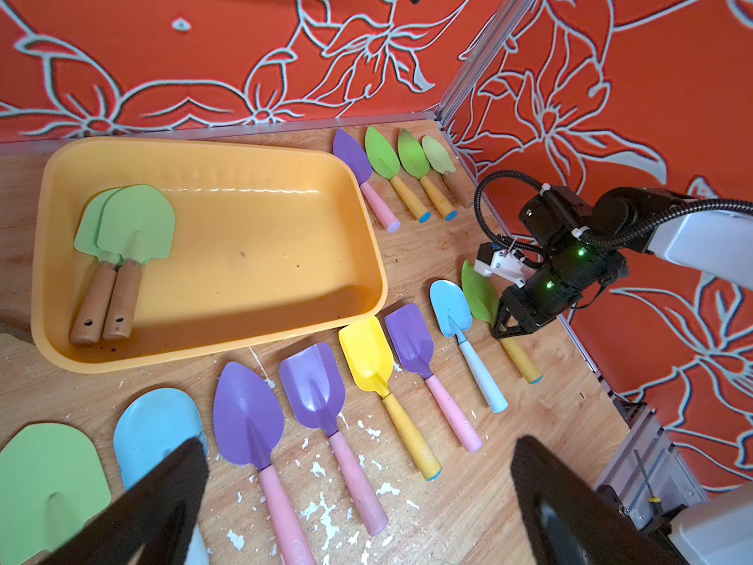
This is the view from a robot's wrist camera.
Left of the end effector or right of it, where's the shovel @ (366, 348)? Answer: right
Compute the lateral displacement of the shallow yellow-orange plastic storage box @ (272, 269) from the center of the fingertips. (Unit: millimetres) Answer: 118 mm to the left
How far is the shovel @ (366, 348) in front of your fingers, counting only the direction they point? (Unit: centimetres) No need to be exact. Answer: around 28 cm
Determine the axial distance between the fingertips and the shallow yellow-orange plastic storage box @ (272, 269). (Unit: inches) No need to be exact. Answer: around 13 in
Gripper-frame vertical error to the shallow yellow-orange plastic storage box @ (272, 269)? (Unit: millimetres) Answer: 107 mm down
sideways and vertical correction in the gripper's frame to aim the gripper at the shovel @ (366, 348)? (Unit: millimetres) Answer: 13 mm to the right, 194 mm down
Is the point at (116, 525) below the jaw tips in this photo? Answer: yes
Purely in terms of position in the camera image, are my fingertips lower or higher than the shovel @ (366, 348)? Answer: lower
